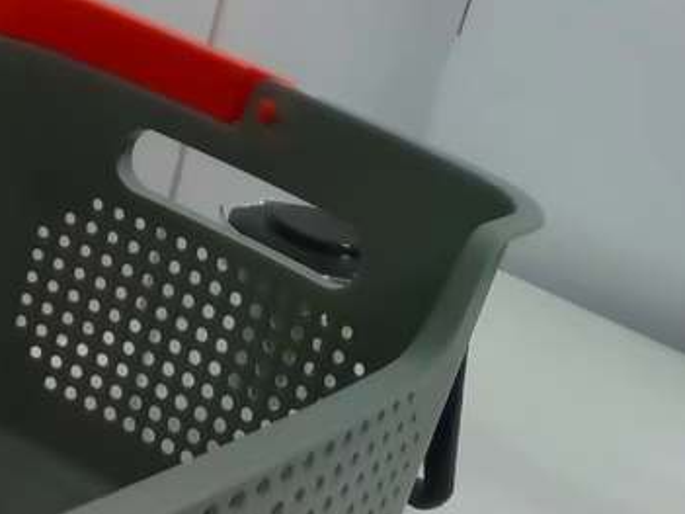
Q1. From this vantage point, how far off is pixel x=223, y=79 (m)? A rough figure will do.
A1. 0.46 m

Q2. please estimate depth for pixel x=116, y=215
Give it in m. A rough figure will do.
A2. 0.49 m

Q3. What's the distance from my viewpoint to pixel x=344, y=32 (m)? A rough figure will do.
A3. 0.80 m

